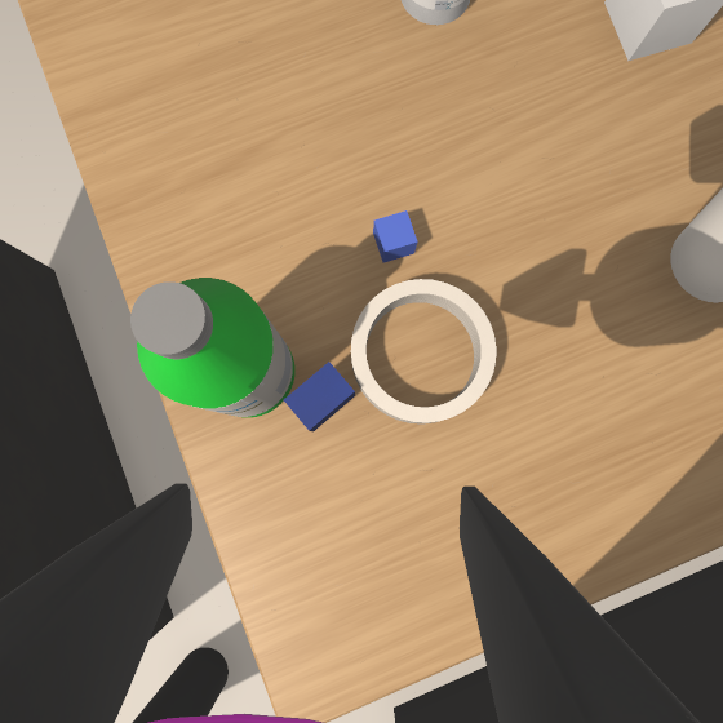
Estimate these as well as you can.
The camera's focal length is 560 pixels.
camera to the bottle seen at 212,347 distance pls 24.7 cm
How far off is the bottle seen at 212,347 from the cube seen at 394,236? 18.0 cm
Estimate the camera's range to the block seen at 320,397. 35.6 cm
